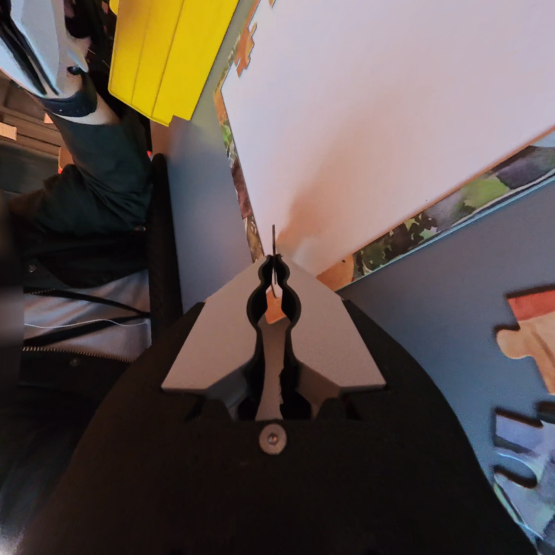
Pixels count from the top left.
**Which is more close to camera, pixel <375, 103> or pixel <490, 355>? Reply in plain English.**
It's pixel <490, 355>.

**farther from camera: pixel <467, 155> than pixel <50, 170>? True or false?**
false

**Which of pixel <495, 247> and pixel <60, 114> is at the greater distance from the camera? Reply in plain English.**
Probably pixel <60, 114>.

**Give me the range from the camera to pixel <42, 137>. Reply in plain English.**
I'd say 4.174 m.

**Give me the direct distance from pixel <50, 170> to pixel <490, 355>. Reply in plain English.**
5.790 m or so.

